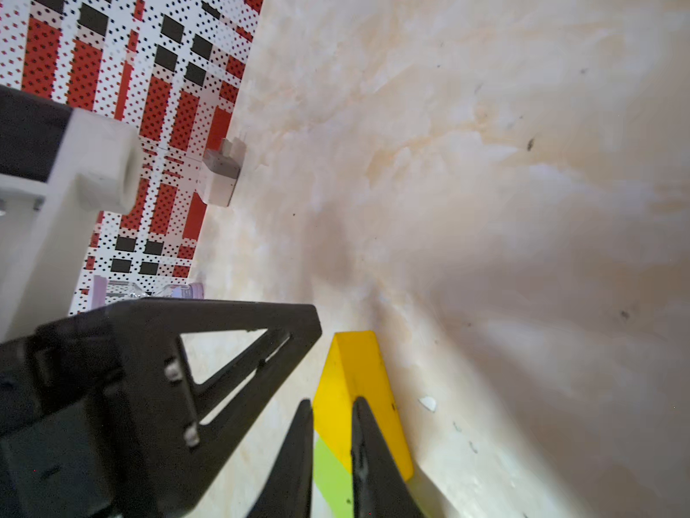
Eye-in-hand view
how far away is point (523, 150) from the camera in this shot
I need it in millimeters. About 116 mm.
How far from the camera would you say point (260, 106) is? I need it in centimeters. About 27.5 cm.
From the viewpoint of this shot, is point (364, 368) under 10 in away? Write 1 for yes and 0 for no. 1
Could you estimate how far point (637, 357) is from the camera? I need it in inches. About 3.5 in.
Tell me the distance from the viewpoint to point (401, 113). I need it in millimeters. About 158 mm.
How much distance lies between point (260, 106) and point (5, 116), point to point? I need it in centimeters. About 20.8 cm.
